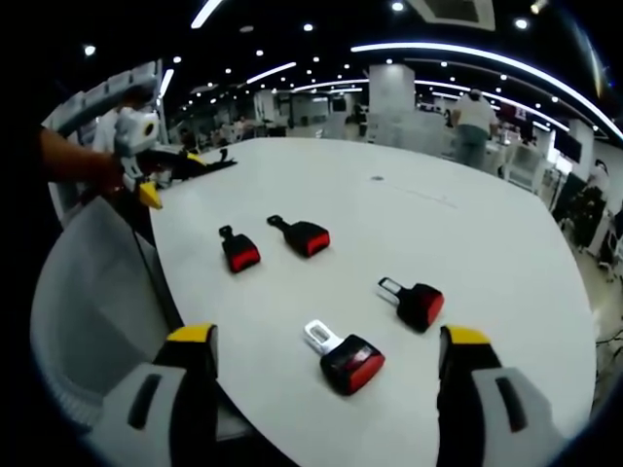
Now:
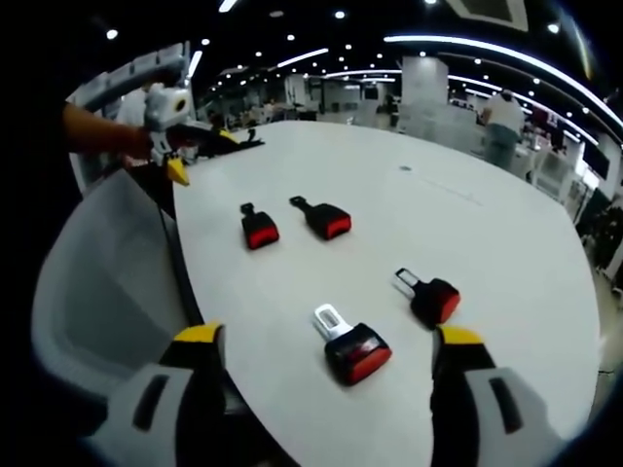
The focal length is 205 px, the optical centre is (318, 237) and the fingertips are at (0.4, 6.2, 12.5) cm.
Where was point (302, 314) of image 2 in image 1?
[292, 332]
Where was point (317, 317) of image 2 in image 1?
[308, 334]
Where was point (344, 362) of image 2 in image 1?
[342, 372]
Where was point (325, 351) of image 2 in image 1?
[321, 365]
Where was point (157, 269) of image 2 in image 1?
[139, 295]
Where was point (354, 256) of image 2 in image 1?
[336, 270]
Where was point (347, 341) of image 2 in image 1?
[340, 353]
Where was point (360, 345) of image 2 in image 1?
[354, 356]
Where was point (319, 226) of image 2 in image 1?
[299, 244]
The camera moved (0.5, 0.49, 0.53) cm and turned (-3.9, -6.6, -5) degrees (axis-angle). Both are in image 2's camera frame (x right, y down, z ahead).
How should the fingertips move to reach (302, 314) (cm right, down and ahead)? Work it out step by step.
Match in image 1: (292, 332)
Lens distortion: small
With the camera's turn undone = (292, 332) rotated by (3.9, 6.6, 5) degrees = (309, 313)
Shift in x = 309 - 302 = 7 px, too small to triangulate
Depth by eye ~ 21.6 cm
Right of the camera ~ -1.8 cm
Down from the camera ~ 8.6 cm
From the fingertips = (right, down, depth) - fingertips = (-1.8, 8.6, 21.6) - (0.4, 6.2, 12.5) = (-2.2, 2.4, 9.1) cm
If I closed now, would that point be between the fingertips? no
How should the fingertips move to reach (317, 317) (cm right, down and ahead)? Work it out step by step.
Match in image 1: (308, 334)
Lens distortion: small
With the camera's turn undone = (308, 334) rotated by (3.9, 6.6, 5) degrees = (324, 317)
Shift in x = 324 - 317 = 7 px, too small to triangulate
Depth by eye ~ 20.9 cm
Right of the camera ~ -0.1 cm
Down from the camera ~ 8.6 cm
From the fingertips = (right, down, depth) - fingertips = (-0.1, 8.6, 20.9) - (0.4, 6.2, 12.5) = (-0.5, 2.4, 8.4) cm
If I closed now, would that point be between the fingertips? no
